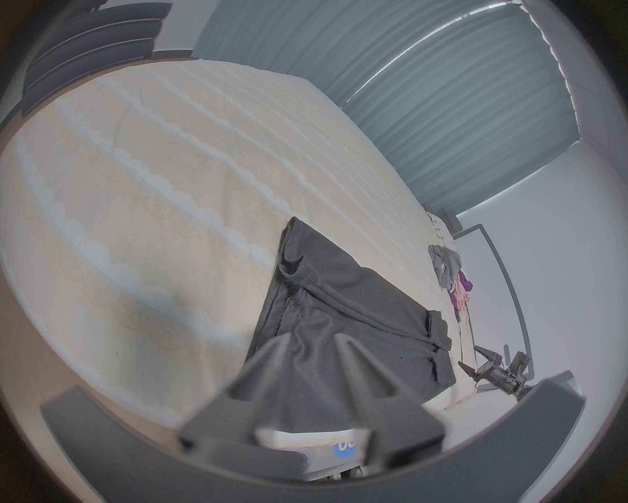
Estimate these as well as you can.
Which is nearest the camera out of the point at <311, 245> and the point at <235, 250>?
the point at <235, 250>
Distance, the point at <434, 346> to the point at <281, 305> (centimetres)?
42.5cm
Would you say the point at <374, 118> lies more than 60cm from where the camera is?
yes
